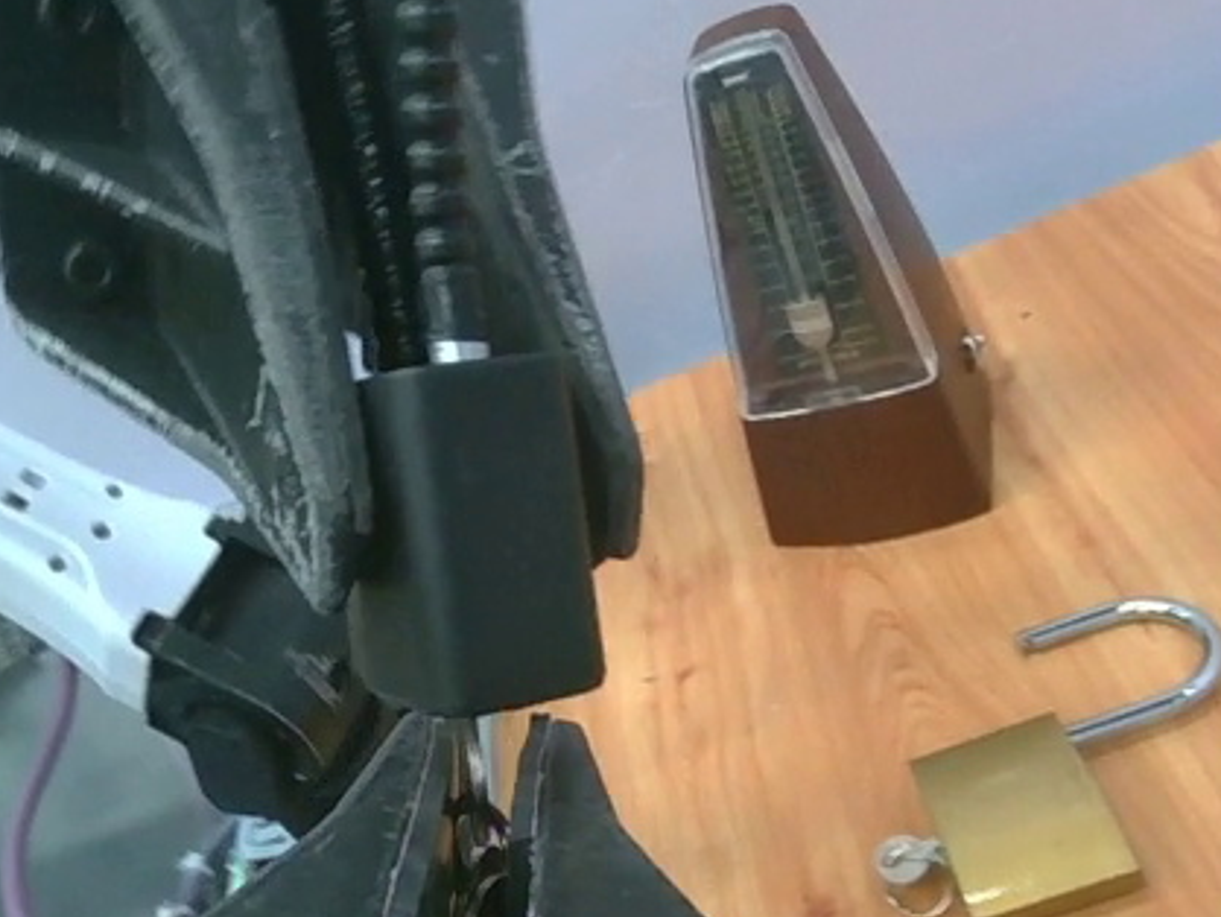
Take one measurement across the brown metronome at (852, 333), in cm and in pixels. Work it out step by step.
Actual size ≈ 20.1 cm
Opposite edges: (797, 13), (887, 534)
Size in pixels = √((887 − 797)² + (534 − 13)²) = 529 px
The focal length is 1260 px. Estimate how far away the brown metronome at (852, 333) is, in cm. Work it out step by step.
Distance = focal length × actual size ÷ size in pixels = 1260 × 20.1 ÷ 529 = 47.9 cm
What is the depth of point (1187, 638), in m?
0.423
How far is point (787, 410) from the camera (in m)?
0.498
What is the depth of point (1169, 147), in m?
0.656
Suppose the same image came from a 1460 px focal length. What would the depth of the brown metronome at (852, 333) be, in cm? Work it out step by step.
Distance = focal length × actual size ÷ size in pixels = 1460 × 20.1 ÷ 529 = 55.5 cm
